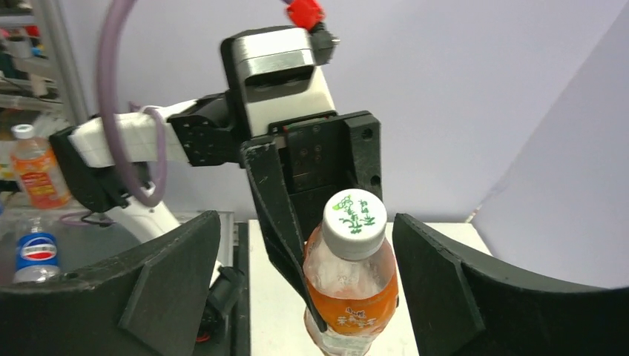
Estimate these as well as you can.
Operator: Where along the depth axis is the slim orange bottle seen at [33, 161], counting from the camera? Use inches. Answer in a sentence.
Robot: Looking through the camera, the slim orange bottle seen at [33, 161] is about 26.5 inches away.
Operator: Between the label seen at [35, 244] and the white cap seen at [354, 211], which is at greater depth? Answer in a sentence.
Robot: As for the label seen at [35, 244] and the white cap seen at [354, 211], the farther away is the label.
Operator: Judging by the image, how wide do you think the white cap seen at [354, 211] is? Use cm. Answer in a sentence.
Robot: The breadth of the white cap seen at [354, 211] is about 2.8 centimetres.
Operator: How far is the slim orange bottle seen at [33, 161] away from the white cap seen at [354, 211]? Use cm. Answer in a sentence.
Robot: Taking depth into account, the slim orange bottle seen at [33, 161] and the white cap seen at [354, 211] are 80.6 centimetres apart.
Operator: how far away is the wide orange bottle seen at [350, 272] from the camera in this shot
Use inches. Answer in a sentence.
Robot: The wide orange bottle seen at [350, 272] appears at a camera distance of 6.1 inches.
